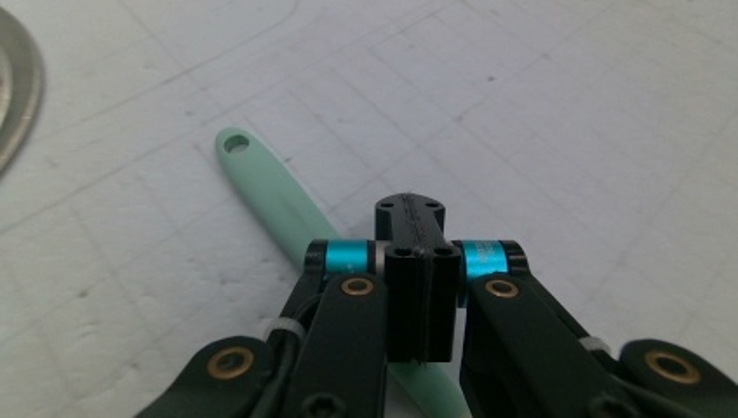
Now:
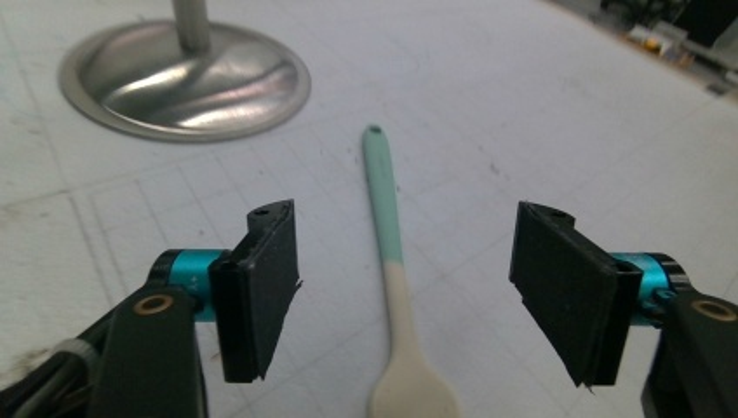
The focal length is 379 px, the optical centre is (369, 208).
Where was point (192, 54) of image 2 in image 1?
out of view
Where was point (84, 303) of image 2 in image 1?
out of view
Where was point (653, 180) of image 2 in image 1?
out of view
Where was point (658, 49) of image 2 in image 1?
out of view
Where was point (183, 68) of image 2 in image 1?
out of view
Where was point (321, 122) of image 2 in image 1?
[39, 212]
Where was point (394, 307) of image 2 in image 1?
out of view
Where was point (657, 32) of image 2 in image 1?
out of view
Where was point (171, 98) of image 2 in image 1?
out of view
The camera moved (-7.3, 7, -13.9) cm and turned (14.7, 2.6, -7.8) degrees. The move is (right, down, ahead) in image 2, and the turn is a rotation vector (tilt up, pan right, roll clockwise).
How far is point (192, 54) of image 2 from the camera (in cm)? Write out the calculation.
Same point in image 1: out of view, so can't triangulate
Depth by eye ≈ 23.6 cm
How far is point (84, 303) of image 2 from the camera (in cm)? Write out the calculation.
Same point in image 1: out of view, so can't triangulate
Depth by eye ≈ 14.1 cm
